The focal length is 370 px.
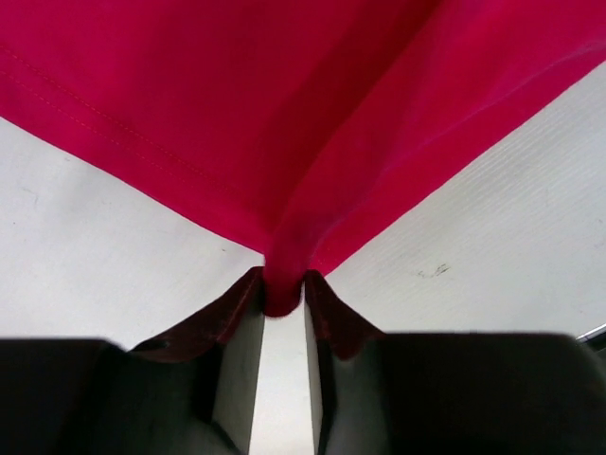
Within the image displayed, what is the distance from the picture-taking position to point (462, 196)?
0.576 ft

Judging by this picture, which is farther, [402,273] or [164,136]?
[402,273]

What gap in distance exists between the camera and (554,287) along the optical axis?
222 millimetres

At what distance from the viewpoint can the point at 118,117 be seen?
142mm

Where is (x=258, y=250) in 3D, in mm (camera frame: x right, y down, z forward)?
(-20, 9, 190)

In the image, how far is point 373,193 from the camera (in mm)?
165

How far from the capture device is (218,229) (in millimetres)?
180

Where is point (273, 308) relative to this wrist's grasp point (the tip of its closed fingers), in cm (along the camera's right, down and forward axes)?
(-0.5, 1.5, 0.6)

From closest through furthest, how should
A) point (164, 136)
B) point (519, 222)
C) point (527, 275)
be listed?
point (164, 136)
point (519, 222)
point (527, 275)

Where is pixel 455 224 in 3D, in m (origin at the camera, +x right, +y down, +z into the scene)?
(0.079, -0.005, 0.186)

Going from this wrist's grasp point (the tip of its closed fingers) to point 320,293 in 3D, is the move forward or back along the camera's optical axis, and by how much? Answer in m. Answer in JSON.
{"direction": "back", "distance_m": 0.038}

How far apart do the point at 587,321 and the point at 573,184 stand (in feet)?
0.415

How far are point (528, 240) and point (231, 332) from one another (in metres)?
0.177

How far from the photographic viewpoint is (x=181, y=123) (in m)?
0.145

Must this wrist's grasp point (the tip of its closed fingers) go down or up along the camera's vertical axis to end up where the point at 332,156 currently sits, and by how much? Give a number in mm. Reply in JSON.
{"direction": "up", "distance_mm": 48}

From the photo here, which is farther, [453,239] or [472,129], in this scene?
[453,239]

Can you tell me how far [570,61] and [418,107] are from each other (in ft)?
0.188

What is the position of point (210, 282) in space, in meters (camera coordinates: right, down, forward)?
(-0.048, 0.027, 0.204)

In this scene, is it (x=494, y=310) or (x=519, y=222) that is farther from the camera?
(x=494, y=310)

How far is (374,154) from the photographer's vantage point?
147mm

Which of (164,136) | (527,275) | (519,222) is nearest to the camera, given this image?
(164,136)

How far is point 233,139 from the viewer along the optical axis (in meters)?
0.150

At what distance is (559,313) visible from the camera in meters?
0.238

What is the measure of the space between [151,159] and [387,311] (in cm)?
15.9

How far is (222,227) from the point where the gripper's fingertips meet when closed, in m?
0.047

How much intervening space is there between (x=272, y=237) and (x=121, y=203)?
7.1 cm

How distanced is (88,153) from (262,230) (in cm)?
8.1
